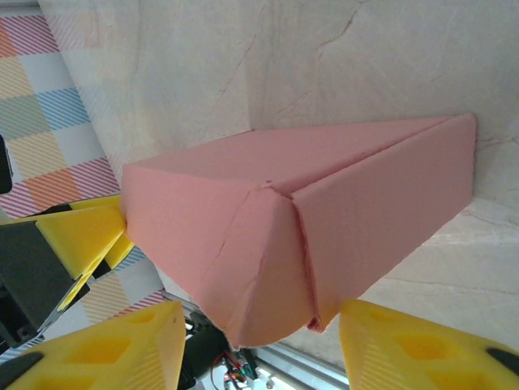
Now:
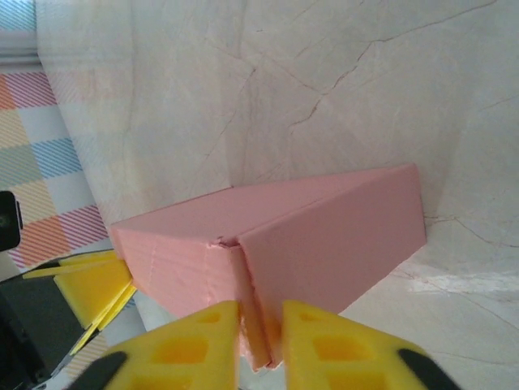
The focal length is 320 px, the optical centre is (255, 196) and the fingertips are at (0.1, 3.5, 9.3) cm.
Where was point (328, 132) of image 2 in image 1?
[364, 49]
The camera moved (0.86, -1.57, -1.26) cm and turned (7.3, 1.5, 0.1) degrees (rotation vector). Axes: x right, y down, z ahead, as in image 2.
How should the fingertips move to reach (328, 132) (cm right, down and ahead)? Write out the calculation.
In image 1: (364, 49)
Lens distortion: small
Without the rotation = (364, 49) rotated by (-7.3, -1.5, -0.1) degrees = (350, 97)
Shift in y = 97 - 132 = -35 px
Pixels from centre = 97 - 196 = -99 px
Depth = (focal length * move down - pixels from centre * move ahead) / shift = (320 * (-1.57) - (-99) * (-1.26)) / (-35) = (-502.4 - 124.74) / (-35) = -627.14 / (-35) = 17.9 cm
Right of the camera = (x - centre x) * depth / focal length = (328 - 255) * 17.9 / 320 = 4.1 cm
Down from the camera = (y - centre y) * depth / focal length = (132 - 196) * 17.9 / 320 = -3.6 cm
From the fingertips = (right, down, depth) - fingertips = (4.1, -3.6, 17.9) - (0.1, 3.5, 9.3) = (4.0, -7.1, 8.6) cm
Between the fingers? no
